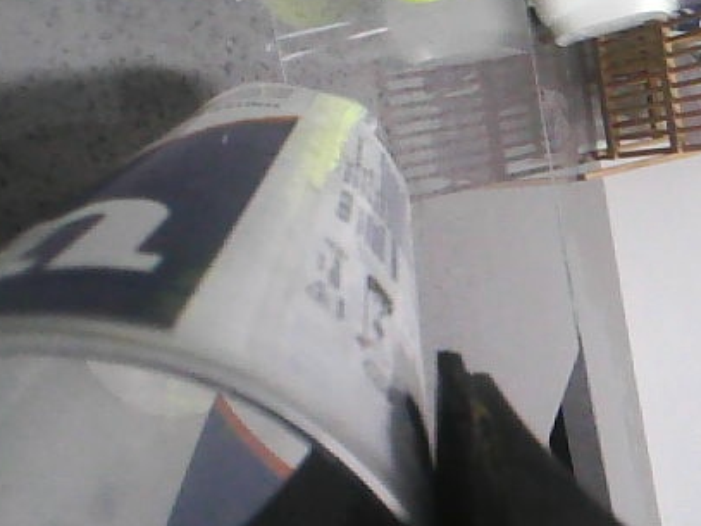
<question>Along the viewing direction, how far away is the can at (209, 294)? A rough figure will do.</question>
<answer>0.10 metres</answer>
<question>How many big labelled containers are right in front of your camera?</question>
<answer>There is one big labelled container right in front of your camera.</answer>
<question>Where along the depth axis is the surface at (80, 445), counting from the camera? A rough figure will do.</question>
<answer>0.17 metres</answer>
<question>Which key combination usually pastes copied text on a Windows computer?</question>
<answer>Ctrl+V</answer>
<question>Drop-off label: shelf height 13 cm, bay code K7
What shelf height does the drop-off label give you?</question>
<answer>The label gives a shelf height of 13 cm.</answer>
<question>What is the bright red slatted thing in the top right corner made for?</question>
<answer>It's brown, not bright red; its purpose isn't clear.</answer>
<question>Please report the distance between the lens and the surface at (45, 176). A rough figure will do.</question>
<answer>0.22 metres</answer>
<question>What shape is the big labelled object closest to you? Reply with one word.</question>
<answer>Cylindrical</answer>
